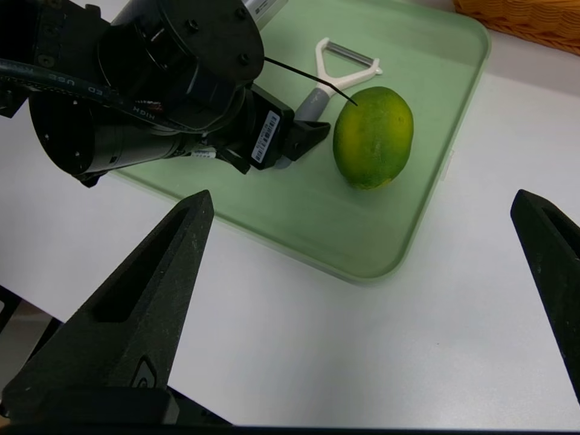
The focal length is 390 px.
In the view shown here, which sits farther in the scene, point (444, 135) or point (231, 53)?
point (444, 135)

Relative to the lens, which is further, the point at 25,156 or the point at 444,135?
the point at 25,156

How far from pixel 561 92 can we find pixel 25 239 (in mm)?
528

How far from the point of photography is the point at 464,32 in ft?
1.178

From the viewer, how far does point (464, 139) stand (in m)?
0.334

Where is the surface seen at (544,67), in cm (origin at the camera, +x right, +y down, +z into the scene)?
(23.1, -13.7, 33.5)

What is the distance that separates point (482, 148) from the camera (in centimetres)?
32.8

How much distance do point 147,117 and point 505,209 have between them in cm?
27.5

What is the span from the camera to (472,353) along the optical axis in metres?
0.286

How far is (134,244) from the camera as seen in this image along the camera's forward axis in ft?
1.255

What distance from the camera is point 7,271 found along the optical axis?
0.410 metres

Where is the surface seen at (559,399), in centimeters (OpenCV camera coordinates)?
(19.4, 13.1, 26.3)

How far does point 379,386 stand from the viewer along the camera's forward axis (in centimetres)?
29.6

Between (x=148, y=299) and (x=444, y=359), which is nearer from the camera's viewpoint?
(x=148, y=299)

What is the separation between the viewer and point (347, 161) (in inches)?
11.76

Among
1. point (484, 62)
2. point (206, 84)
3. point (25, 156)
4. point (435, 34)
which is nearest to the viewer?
point (206, 84)

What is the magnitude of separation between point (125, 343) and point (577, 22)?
0.382 m

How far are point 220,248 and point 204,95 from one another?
0.632ft

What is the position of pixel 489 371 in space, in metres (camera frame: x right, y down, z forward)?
(0.149, 0.116, 0.279)

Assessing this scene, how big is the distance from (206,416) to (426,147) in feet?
0.970

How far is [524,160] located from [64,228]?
0.435m

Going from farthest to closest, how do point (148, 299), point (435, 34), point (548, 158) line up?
point (435, 34)
point (548, 158)
point (148, 299)

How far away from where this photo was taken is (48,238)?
409 millimetres
